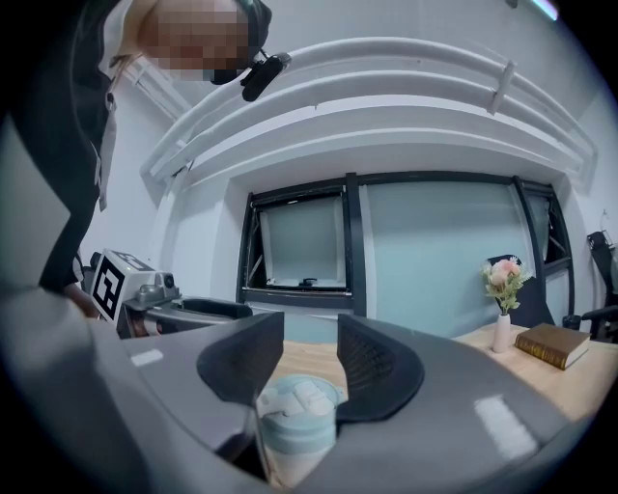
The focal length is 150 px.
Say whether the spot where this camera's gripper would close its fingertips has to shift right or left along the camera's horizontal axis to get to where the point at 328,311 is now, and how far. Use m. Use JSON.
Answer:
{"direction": "right", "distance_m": 0.131}

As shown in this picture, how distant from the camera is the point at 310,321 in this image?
97.8 cm

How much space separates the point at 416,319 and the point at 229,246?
4.847ft

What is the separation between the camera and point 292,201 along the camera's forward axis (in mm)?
1181

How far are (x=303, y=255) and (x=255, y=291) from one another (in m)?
0.52

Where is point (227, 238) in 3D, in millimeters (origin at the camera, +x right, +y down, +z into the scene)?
(-661, -40, 1059)

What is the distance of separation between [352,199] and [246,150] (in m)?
0.96

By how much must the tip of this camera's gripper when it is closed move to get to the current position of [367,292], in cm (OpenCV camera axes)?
(38.8, 27.8, 81.0)

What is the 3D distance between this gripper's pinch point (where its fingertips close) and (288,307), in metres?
1.05

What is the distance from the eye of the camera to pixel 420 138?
2.238 ft

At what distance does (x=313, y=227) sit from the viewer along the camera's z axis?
1.27 meters

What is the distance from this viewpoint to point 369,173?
103.6cm

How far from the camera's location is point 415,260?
87.5 centimetres

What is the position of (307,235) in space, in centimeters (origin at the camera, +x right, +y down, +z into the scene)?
(-3.0, -7.1, 129.1)

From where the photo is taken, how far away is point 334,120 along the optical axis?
81.1 centimetres

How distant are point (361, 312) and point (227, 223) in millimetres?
1160

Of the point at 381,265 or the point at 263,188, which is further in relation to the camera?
the point at 263,188

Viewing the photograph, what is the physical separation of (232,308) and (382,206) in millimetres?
1134

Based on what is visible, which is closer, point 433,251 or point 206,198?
point 433,251

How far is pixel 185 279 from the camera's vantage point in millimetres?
982

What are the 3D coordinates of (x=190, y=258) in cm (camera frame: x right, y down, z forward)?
(-101.2, 12.1, 101.9)

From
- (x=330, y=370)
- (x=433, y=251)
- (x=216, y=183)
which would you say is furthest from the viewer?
(x=216, y=183)

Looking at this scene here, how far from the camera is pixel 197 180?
131.0 centimetres

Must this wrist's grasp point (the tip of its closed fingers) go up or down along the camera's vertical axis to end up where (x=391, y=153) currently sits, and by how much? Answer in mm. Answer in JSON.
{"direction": "up", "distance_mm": 660}

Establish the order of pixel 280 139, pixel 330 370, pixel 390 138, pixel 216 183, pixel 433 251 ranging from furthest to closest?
pixel 216 183, pixel 280 139, pixel 433 251, pixel 390 138, pixel 330 370

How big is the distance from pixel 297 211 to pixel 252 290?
0.80 meters

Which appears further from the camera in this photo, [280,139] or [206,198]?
[206,198]
